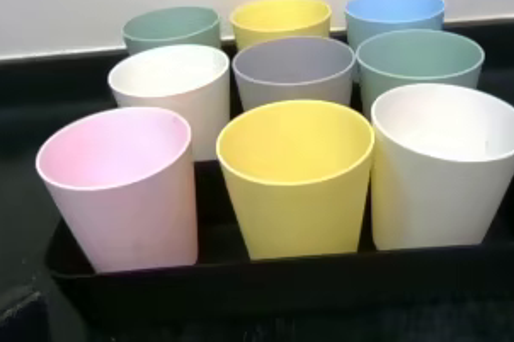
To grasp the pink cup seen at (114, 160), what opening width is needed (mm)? 63 millimeters
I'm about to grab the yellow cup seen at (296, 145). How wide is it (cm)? 6.1 centimeters
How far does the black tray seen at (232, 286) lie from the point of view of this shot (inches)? 10.3 inches
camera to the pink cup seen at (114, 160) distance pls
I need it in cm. 28.1 centimeters
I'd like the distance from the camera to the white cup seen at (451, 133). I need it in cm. 28.1 centimeters
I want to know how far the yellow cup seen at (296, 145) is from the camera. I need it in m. 0.286 meters
